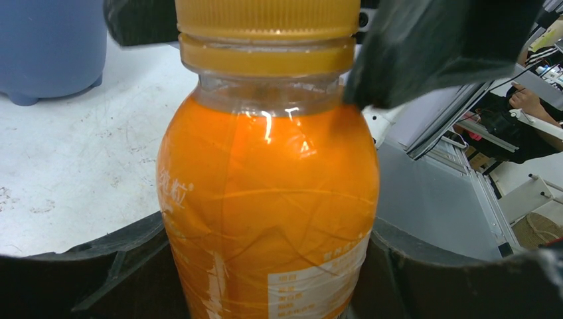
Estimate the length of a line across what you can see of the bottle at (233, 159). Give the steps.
Actual size: about 6.0 cm
Edges: (157, 159), (376, 159)
Apparent size = 376 - 157 = 219 px
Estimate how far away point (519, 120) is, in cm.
110.6
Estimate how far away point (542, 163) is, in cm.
213.1
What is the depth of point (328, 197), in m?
0.068
